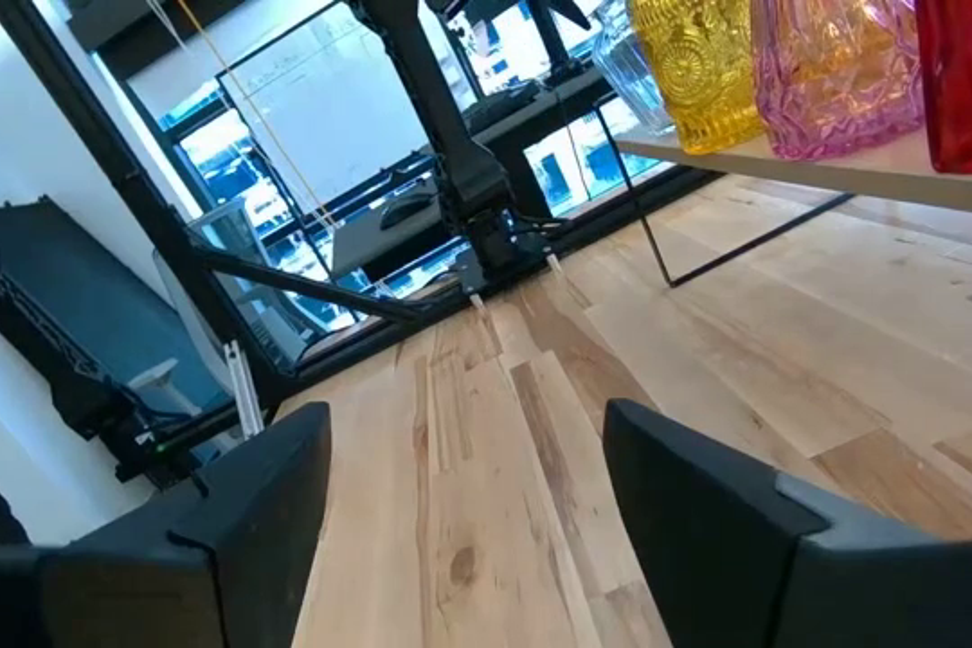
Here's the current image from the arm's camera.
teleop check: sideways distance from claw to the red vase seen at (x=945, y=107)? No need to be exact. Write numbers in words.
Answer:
right: fifteen centimetres
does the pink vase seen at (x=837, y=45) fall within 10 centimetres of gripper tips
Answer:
no
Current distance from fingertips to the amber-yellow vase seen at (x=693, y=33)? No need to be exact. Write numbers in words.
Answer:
thirty centimetres
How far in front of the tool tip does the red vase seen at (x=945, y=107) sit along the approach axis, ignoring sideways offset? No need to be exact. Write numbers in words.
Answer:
nine centimetres
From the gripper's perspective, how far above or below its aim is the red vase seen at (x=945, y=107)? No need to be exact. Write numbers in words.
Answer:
up: six centimetres
